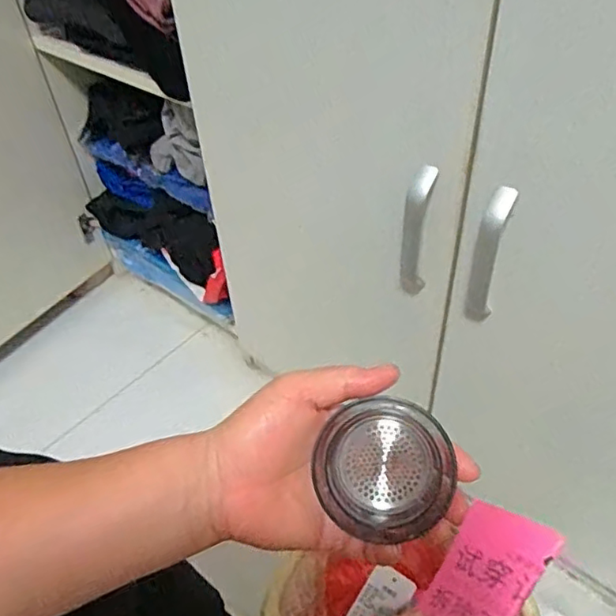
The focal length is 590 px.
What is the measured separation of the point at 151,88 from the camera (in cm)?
72.4

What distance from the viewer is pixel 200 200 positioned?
806 mm

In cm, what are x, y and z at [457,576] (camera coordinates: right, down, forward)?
(6.6, 11.9, 26.3)

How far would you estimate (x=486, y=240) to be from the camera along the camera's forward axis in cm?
49.3

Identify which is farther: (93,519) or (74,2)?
(74,2)

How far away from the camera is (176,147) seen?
77.8cm

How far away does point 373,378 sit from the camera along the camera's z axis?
320 mm

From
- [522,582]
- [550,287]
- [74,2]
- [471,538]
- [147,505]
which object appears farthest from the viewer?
[74,2]

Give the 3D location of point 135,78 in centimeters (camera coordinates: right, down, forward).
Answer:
(-21.2, -28.2, 72.9)

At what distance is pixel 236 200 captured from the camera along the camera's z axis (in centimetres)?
81.7

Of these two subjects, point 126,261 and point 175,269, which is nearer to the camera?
point 175,269

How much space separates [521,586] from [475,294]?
0.334 metres

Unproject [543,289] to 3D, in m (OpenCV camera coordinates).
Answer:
(0.206, -0.016, 0.519)

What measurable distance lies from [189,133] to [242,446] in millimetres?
523

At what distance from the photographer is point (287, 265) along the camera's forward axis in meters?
0.906

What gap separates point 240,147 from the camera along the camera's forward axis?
757mm

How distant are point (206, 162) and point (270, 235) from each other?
0.152 meters

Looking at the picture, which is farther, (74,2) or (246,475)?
(74,2)

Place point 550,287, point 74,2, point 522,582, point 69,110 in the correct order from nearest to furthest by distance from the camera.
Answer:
1. point 522,582
2. point 550,287
3. point 74,2
4. point 69,110

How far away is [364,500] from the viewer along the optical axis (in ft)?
1.061

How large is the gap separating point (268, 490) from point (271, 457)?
0.017 metres

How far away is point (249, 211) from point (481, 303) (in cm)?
40.0

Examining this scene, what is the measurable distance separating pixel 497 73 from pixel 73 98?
708 mm
